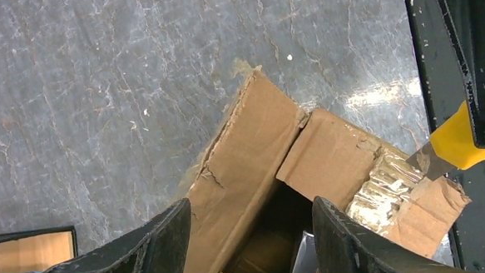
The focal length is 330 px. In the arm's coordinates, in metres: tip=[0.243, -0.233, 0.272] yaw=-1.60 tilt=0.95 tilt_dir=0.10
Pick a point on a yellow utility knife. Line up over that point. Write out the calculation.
Yellow utility knife: pixel (450, 150)
Going straight down, the gripper lands at: (266, 201)
Gap right in the image ≈ 0.090 m
Gap up in the image ≈ 0.026 m
Image right, in the arm's axes = (cos(yaw), sin(yaw)) = (cos(-1.60), sin(-1.60)) = (-0.029, -1.000)
Image up, in the arm's axes = (-sin(yaw), cos(yaw)) = (1.000, -0.029)
Move = gap right × image right + gap up × image up = 0.090 × (-0.029, -1.000) + 0.026 × (1.000, -0.029) = (0.023, -0.091) m
Target = tip + move = (0.243, -0.233) + (0.023, -0.091) = (0.266, -0.324) m
Distance to move = √(0.023² + (-0.091)²) = 0.094 m
Lined up already (within 0.02 m)? 0.094 ≥ 0.02, so no
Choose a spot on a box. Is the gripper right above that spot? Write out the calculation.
Box: pixel (276, 156)
Going straight down, the gripper lands at: (266, 201)
Gap right in the image ≈ 0.007 m
Gap up in the image ≈ 0.026 m
Image right, in the arm's axes = (cos(yaw), sin(yaw)) = (cos(-1.60), sin(-1.60)) = (-0.029, -1.000)
Image up, in the arm's axes = (-sin(yaw), cos(yaw)) = (1.000, -0.029)
Move = gap right × image right + gap up × image up = 0.007 × (-0.029, -1.000) + 0.026 × (1.000, -0.029) = (0.026, -0.008) m
Target = tip + move = (0.243, -0.233) + (0.026, -0.008) = (0.269, -0.241) m
Distance to move = √(0.026² + (-0.008)²) = 0.027 m
Lined up (within 0.02 m)? 0.027 ≥ 0.02, so no
